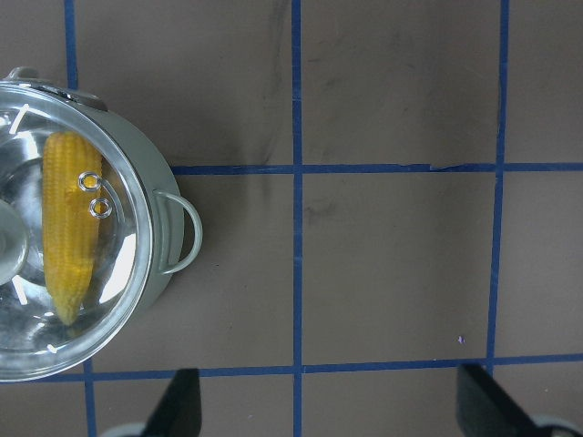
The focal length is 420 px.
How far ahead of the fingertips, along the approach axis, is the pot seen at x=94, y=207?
roughly 0.23 metres
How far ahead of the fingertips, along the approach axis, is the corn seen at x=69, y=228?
roughly 0.22 metres
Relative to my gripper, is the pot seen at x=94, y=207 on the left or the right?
left
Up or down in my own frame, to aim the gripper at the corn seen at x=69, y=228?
up
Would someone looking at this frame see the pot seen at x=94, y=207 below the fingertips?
no
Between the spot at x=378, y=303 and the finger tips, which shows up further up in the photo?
the spot at x=378, y=303
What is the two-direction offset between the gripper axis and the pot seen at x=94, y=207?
left 0.20 metres, up 0.05 metres
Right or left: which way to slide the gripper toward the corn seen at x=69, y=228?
left
